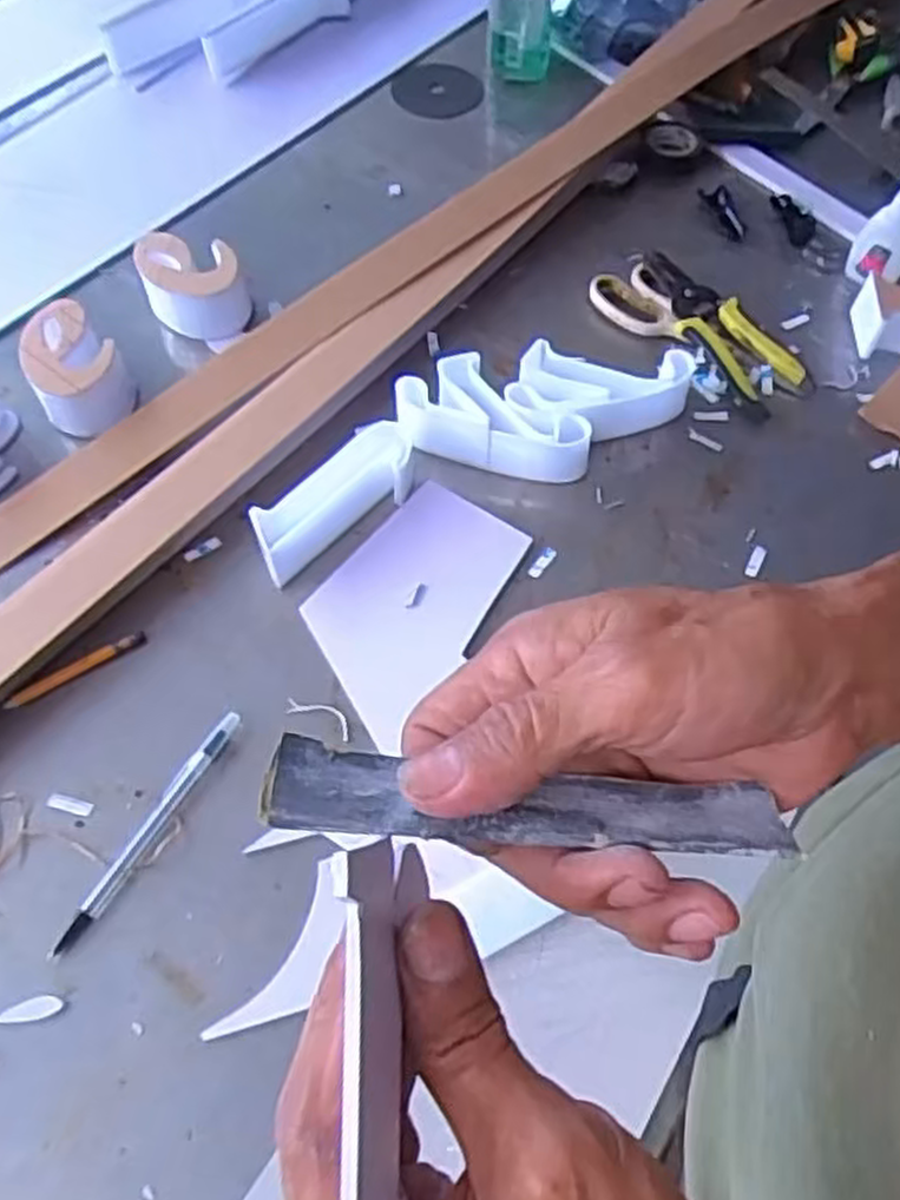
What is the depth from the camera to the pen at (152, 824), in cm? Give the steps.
Edges: (238, 713), (60, 956)
Real span across the line of sight ≈ 16.6 cm
Span in the image = √((238 - 60)² + (956 - 713)²) = 301 px
Focal length ≈ 900 px
Distance from the camera = focal length × real span / span in the image = 900 × 16.6 / 301 = 49.6 cm
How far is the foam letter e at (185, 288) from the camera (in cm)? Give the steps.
Edges: (143, 287), (248, 287)
Real span across the line of sight ≈ 8.1 cm
Span in the image = 248 - 143 = 105 px
Distance from the camera = focal length × real span / span in the image = 900 × 8.1 / 105 = 69.4 cm
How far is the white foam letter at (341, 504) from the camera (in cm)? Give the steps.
Edges: (261, 553), (411, 445)
Real span across the line of sight ≈ 12.2 cm
Span in the image = √((411 - 261)² + (553 - 445)²) = 185 px
Distance from the camera = focal length × real span / span in the image = 900 × 12.2 / 185 = 59.4 cm
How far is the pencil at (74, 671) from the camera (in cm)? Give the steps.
Edges: (5, 707), (145, 634)
Real span across the line of sight ≈ 9.6 cm
Span in the image = √((145 - 5)² + (707 - 634)²) = 158 px
Distance from the camera = focal length × real span / span in the image = 900 × 9.6 / 158 = 54.7 cm
